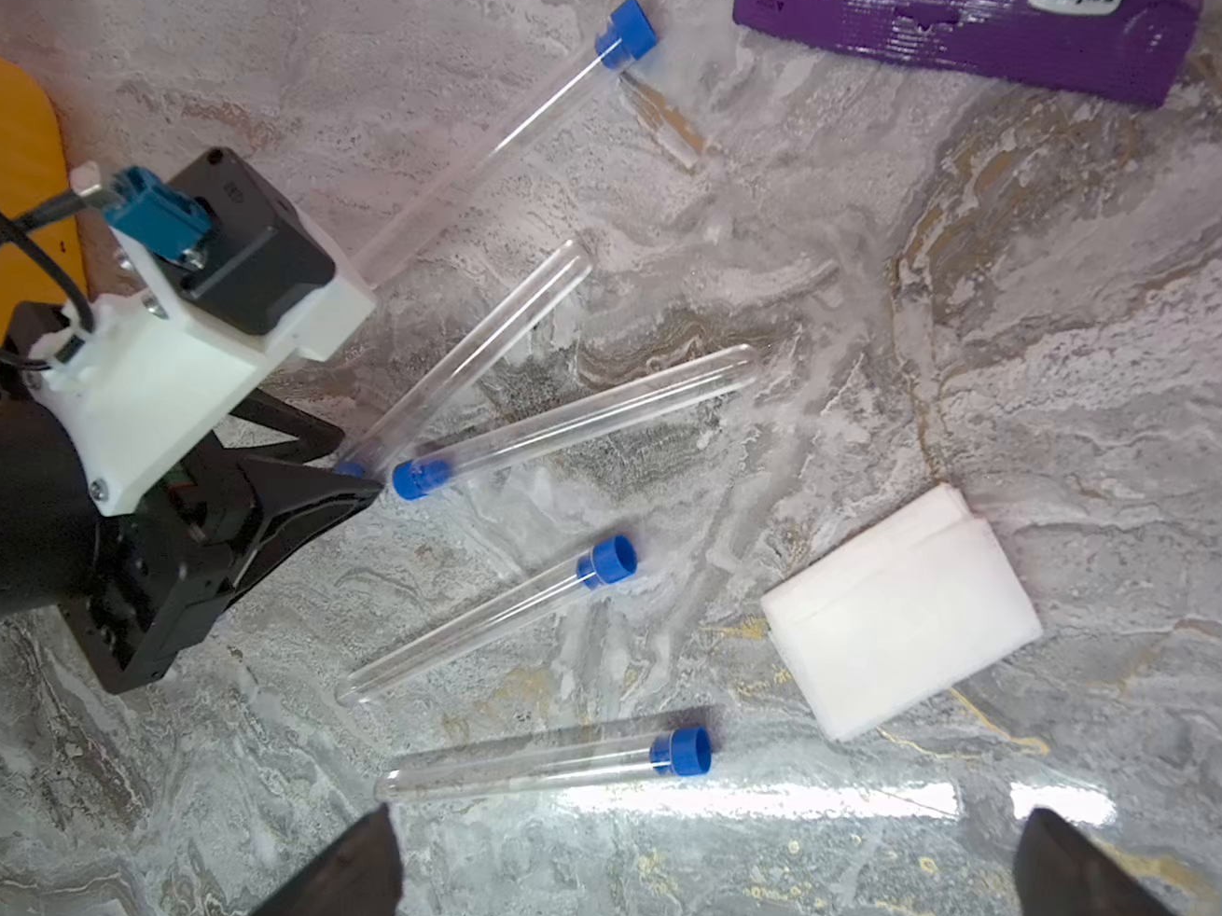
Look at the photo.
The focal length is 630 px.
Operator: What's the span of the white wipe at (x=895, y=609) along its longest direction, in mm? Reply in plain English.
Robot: Measured along its longest side, the white wipe at (x=895, y=609) is about 78 millimetres.
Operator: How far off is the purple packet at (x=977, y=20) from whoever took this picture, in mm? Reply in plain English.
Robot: Measured from the camera, the purple packet at (x=977, y=20) is 185 millimetres away.
